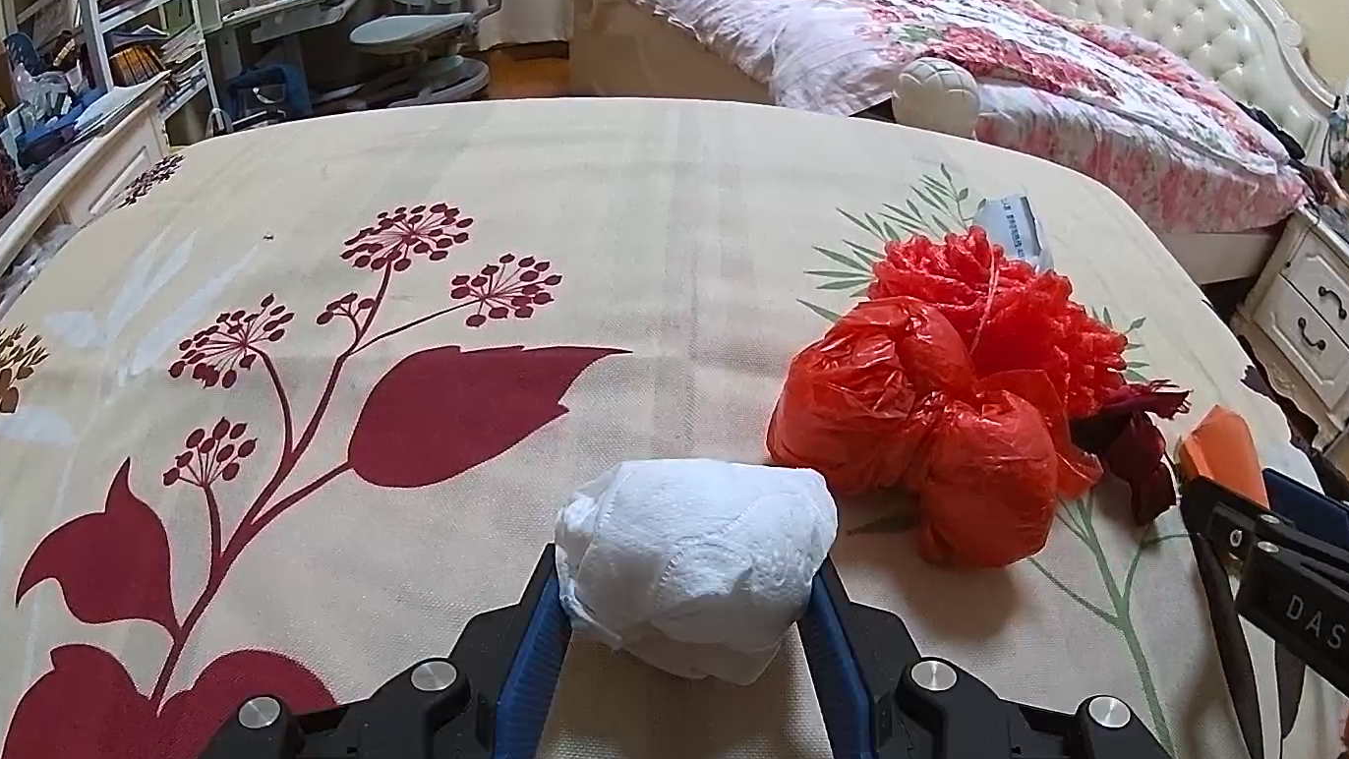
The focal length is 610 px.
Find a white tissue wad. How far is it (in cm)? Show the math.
Pixel: (687, 564)
Opposite edges: (556, 555), (811, 581)
Size in pixels = √((811 - 556)² + (581 - 555)²) = 256 px
Real size ≈ 4.2 cm
Distance from the camera = focal length × real size / size in pixels = 610 × 4.2 / 256 = 10.0 cm
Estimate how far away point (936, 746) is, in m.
0.06
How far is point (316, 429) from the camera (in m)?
0.16
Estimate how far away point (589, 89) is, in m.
1.94
